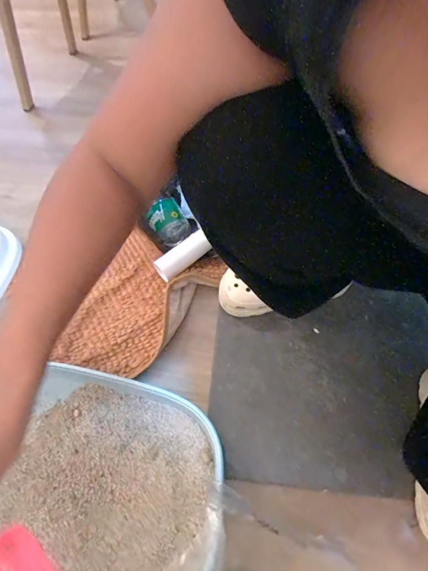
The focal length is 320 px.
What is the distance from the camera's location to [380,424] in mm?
489

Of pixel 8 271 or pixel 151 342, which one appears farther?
pixel 8 271

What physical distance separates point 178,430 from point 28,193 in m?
0.775

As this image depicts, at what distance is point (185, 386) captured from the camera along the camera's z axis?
53.2cm

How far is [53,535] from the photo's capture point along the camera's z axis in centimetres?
40.1

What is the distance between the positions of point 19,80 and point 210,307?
904 mm

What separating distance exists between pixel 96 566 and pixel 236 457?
20.8cm

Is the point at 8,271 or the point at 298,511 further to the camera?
the point at 8,271

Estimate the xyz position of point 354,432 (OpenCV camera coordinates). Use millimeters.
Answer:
(213, 222, 482)

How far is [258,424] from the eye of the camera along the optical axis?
1.599 ft

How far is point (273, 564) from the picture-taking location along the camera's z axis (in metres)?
0.401

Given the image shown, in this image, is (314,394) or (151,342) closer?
(314,394)

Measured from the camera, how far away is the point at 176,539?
390 mm

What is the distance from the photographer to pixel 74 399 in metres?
0.493

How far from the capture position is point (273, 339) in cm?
55.4

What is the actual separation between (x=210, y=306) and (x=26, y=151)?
0.759 metres

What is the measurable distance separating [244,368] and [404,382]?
257 mm

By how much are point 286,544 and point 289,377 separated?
0.713ft

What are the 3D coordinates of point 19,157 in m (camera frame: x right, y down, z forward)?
(-0.558, -0.365, 0.913)

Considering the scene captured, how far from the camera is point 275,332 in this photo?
559 mm

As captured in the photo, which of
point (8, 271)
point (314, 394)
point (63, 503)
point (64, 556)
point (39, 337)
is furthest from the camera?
point (8, 271)

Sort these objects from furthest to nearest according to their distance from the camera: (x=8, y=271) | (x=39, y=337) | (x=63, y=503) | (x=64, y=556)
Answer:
(x=8, y=271)
(x=63, y=503)
(x=64, y=556)
(x=39, y=337)

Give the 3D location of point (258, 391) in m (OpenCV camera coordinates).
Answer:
(0.071, 0.170, 0.512)
